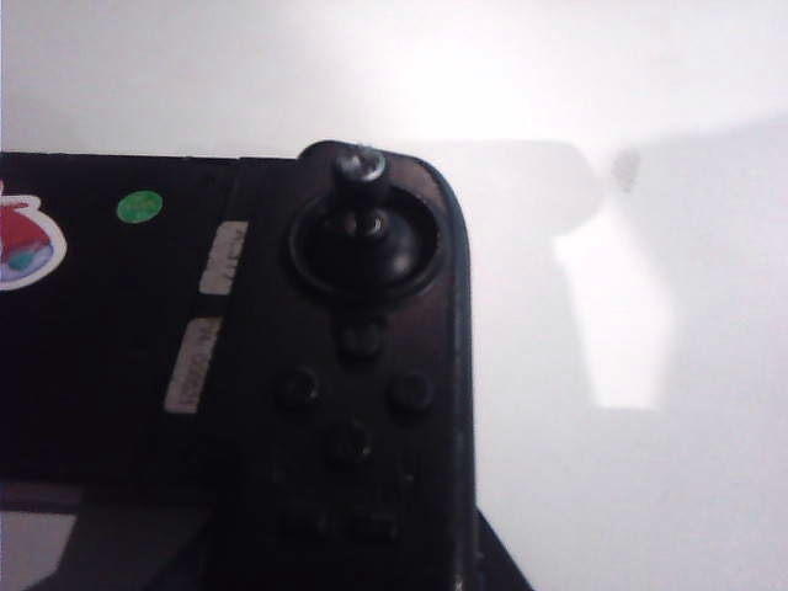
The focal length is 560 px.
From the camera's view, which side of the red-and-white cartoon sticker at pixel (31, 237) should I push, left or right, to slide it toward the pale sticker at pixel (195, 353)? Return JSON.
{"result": "left"}
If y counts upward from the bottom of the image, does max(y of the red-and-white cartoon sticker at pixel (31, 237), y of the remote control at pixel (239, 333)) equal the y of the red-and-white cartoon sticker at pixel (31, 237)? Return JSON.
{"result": "yes"}
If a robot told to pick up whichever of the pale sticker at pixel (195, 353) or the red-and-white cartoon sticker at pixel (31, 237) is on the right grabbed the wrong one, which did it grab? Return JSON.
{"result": "the red-and-white cartoon sticker"}
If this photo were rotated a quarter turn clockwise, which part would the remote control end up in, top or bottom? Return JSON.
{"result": "top"}
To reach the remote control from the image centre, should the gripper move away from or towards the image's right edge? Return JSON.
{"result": "away from"}
